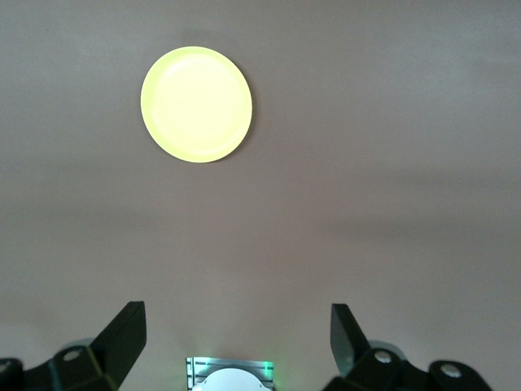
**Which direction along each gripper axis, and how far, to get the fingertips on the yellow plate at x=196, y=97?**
left: 96 millimetres / up: 183 millimetres / forward: 388 millimetres

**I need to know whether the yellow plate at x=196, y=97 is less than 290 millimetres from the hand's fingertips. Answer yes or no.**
no

